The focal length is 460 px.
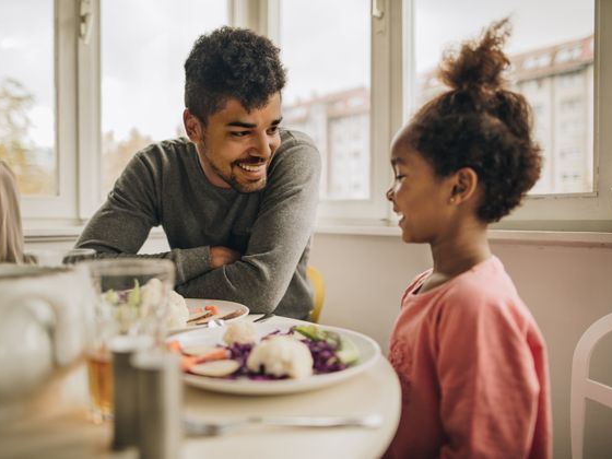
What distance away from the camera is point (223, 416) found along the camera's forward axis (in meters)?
0.56

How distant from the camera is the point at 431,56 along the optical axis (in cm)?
208

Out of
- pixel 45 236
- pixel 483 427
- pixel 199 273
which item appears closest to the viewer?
pixel 483 427

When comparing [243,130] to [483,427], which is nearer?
[483,427]

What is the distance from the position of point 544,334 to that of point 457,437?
2.98 feet

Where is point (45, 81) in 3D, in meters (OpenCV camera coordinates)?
(-1.26, -0.71, 2.22)

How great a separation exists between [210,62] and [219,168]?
0.37 meters

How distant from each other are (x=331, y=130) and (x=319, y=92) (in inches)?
10.5

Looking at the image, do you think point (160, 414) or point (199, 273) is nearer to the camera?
point (160, 414)

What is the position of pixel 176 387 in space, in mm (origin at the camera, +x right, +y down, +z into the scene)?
(-112, 137, 399)

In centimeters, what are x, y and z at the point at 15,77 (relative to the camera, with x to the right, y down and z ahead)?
(-135, -71, 214)

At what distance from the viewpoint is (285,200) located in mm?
1569

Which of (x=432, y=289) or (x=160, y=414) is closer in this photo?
(x=160, y=414)

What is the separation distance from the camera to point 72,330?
0.51 metres

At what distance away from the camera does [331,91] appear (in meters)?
2.60

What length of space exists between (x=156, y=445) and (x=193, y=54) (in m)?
1.55

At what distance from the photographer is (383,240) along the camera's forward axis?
204 centimetres

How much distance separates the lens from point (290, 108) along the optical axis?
9.36 feet

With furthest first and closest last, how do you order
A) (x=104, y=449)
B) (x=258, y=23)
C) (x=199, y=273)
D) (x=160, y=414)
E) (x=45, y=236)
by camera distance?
(x=258, y=23) > (x=45, y=236) > (x=199, y=273) > (x=104, y=449) > (x=160, y=414)

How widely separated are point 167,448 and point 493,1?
202 centimetres

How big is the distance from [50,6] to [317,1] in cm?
141

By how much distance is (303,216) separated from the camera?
1.58 m

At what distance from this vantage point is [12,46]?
213cm
